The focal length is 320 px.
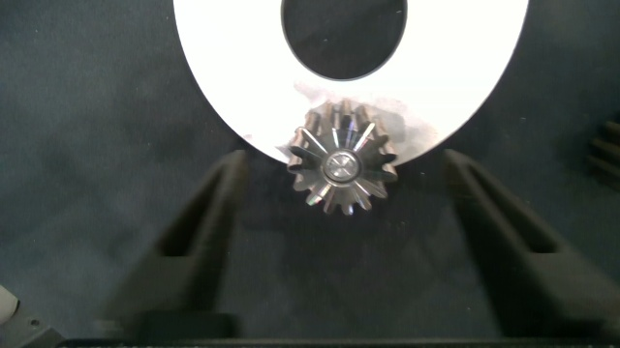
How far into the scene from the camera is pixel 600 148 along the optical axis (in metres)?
0.140

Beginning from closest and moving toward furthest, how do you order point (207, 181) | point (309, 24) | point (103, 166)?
point (207, 181) < point (309, 24) < point (103, 166)

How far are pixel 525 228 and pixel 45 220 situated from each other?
0.240 metres

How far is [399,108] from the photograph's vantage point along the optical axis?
13.6 cm

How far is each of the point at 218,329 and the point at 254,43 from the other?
0.109m

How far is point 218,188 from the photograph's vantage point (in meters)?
0.101

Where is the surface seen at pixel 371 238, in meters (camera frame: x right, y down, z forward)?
(0.031, 0.035, 0.172)

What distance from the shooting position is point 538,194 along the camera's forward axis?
0.508 ft

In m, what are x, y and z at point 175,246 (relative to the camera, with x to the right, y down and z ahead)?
(-0.036, 0.019, 0.082)

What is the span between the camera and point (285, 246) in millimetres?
179

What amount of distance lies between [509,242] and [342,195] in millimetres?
55

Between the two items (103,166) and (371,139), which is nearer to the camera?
(371,139)

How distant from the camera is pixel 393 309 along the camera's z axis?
0.192 metres

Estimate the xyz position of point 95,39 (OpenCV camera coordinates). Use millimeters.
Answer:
(-98, -61, 140)

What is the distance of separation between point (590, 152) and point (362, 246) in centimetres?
11.7

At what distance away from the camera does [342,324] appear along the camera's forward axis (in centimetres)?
20.1

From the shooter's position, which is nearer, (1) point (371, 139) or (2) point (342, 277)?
(1) point (371, 139)

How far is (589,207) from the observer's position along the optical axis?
0.156 meters

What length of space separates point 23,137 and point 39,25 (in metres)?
0.060

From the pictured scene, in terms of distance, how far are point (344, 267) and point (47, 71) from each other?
18.0 cm

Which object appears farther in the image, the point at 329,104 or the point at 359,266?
the point at 359,266

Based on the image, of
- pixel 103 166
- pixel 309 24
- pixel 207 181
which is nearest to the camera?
pixel 207 181

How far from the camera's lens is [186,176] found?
0.542 feet
